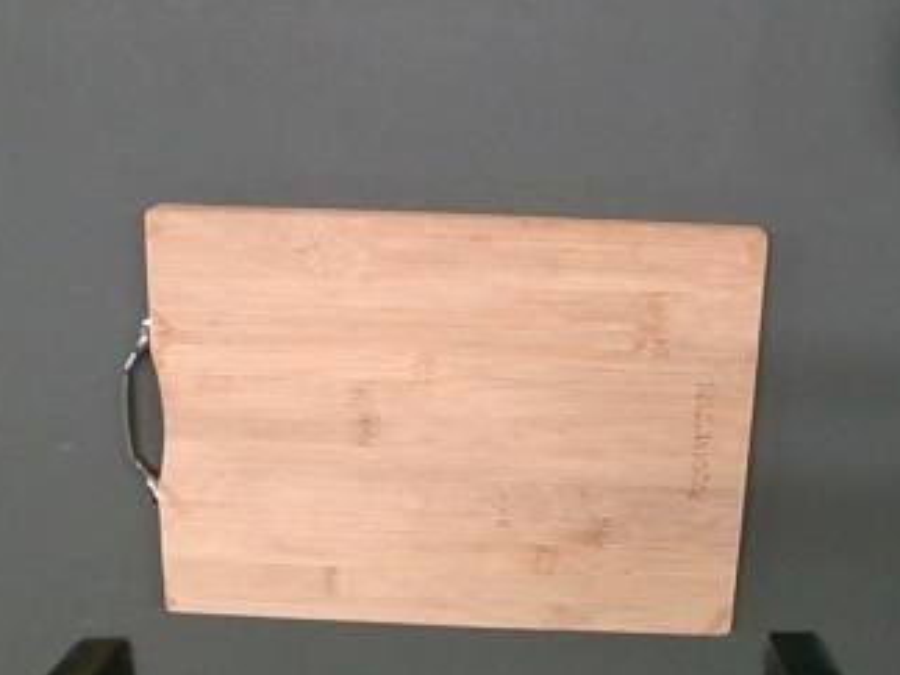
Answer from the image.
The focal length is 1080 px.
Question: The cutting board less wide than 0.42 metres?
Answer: yes

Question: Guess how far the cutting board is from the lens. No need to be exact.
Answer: Estimated at 0.60 metres.

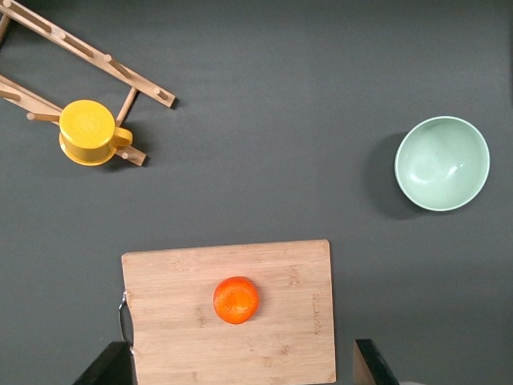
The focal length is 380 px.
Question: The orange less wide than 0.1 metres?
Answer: yes

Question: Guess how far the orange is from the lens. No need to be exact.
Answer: Estimated at 0.56 metres.

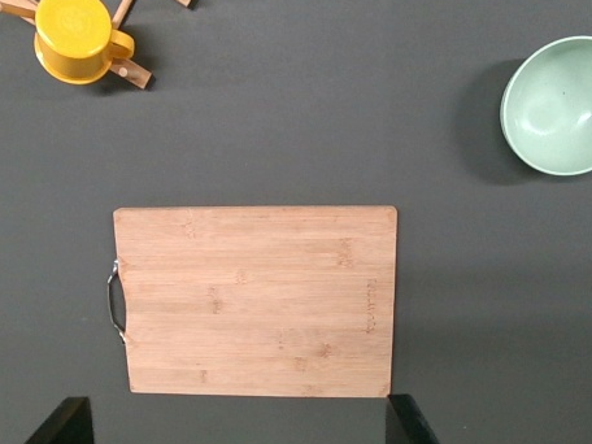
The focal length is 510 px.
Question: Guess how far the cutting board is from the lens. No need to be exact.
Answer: Estimated at 0.61 metres.

